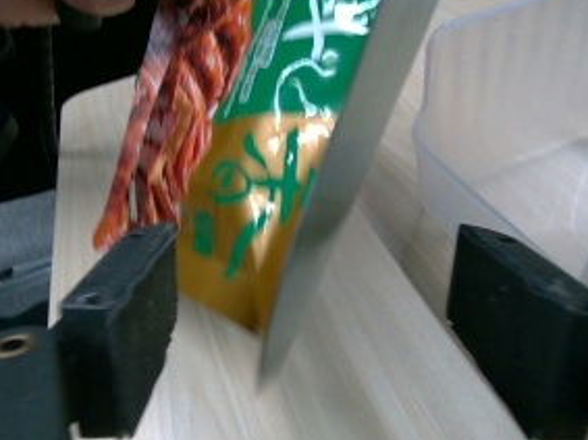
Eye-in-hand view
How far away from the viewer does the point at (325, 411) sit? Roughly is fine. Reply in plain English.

The depth is 18 centimeters.

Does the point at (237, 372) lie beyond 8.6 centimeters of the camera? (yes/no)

Yes

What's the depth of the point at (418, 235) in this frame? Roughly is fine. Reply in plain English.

I'd say 24 centimeters.

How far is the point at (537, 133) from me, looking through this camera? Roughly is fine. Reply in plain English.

26 centimeters, roughly.

